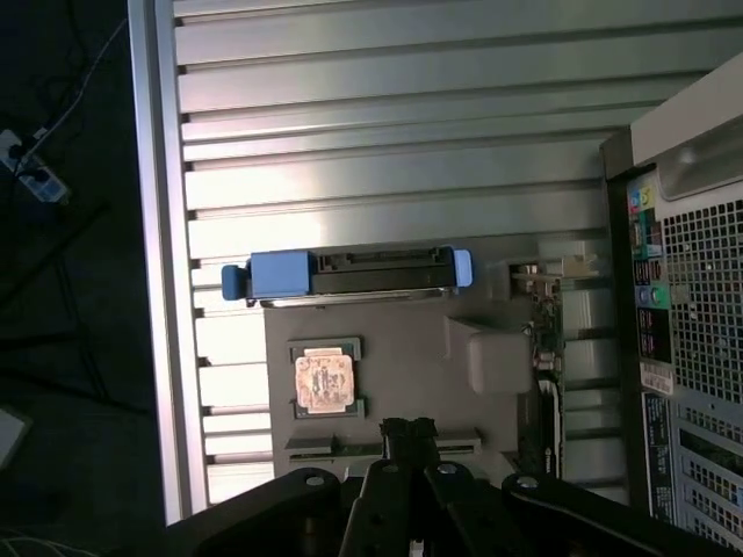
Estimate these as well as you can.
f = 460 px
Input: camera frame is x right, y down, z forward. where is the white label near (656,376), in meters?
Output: (0.203, 0.065, 0.320)
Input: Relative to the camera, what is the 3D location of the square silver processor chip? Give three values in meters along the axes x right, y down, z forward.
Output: (-0.035, 0.065, 0.342)
